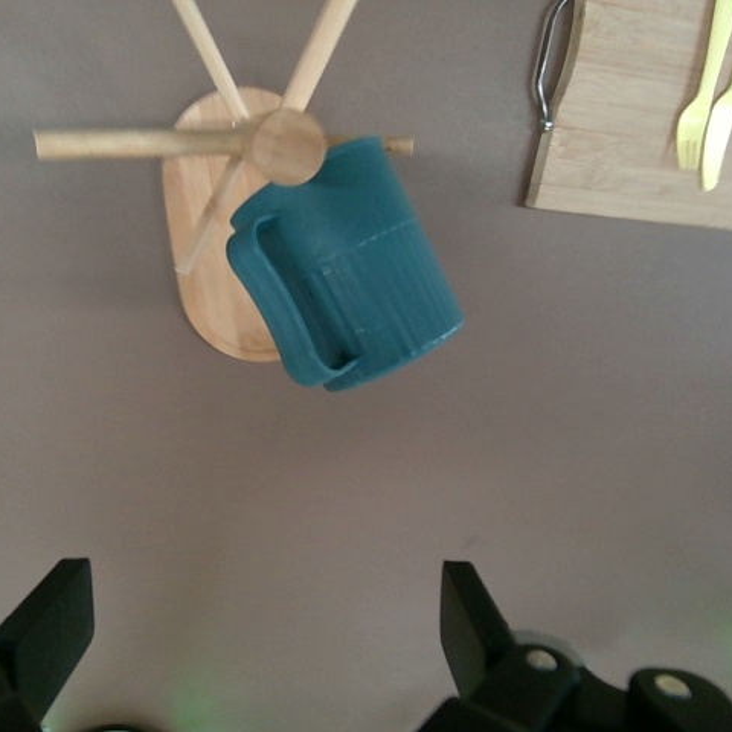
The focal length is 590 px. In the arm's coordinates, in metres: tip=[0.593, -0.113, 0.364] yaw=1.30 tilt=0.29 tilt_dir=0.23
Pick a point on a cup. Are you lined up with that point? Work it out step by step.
Cup: pixel (331, 252)
Spot straight below the gripper: (229, 305)
Gap right in the image ≈ 0.041 m
Gap up in the image ≈ 0.078 m
Image right, in the arm's axes = (cos(yaw), sin(yaw)) = (cos(1.30), sin(1.30)) = (0.267, 0.964)
Image up, in the arm's axes = (-sin(yaw), cos(yaw)) = (-0.964, 0.267)
Move = gap right * image right + gap up * image up = 0.041 * (0.267, 0.964) + 0.078 * (-0.964, 0.267) = (-0.064, 0.060) m
New position = tip + move = (0.593, -0.113) + (-0.064, 0.060) = (0.529, -0.053) m
Length of the move = sqrt((-0.064)^2 + 0.060^2) = 0.088 m
Lined up (within 0.02 m)? 0.088 >= 0.02, so no
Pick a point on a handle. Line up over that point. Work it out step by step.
Handle: pixel (249, 260)
Spot straight below the gripper: (229, 305)
Gap right in the image ≈ 0.006 m
Gap up in the image ≈ 0.076 m
Image right, in the arm's axes = (cos(yaw), sin(yaw)) = (cos(1.30), sin(1.30)) = (0.267, 0.964)
Image up, in the arm's axes = (-sin(yaw), cos(yaw)) = (-0.964, 0.267)
Move = gap right * image right + gap up * image up = 0.006 * (0.267, 0.964) + 0.076 * (-0.964, 0.267) = (-0.072, 0.026) m
New position = tip + move = (0.593, -0.113) + (-0.072, 0.026) = (0.521, -0.087) m
Length of the move = sqrt((-0.072)^2 + 0.026^2) = 0.077 m
Lined up to begin with (within 0.02 m)? 0.077 >= 0.02, so no
